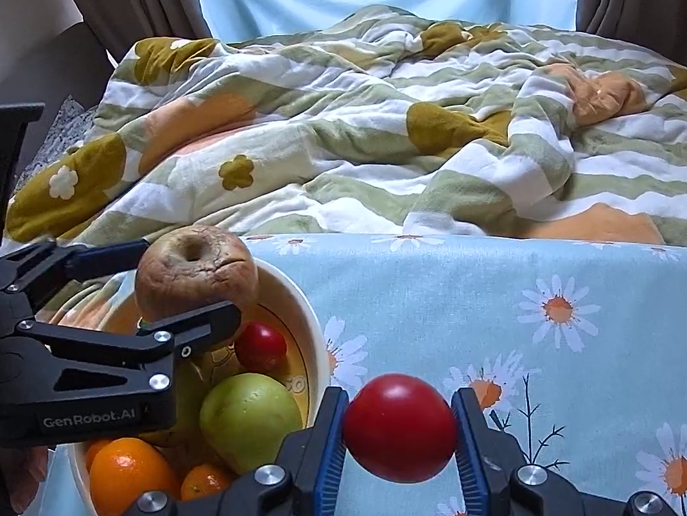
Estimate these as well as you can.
will need to grip the red tomato at (x=397, y=426), how wide is it

3.2 centimeters

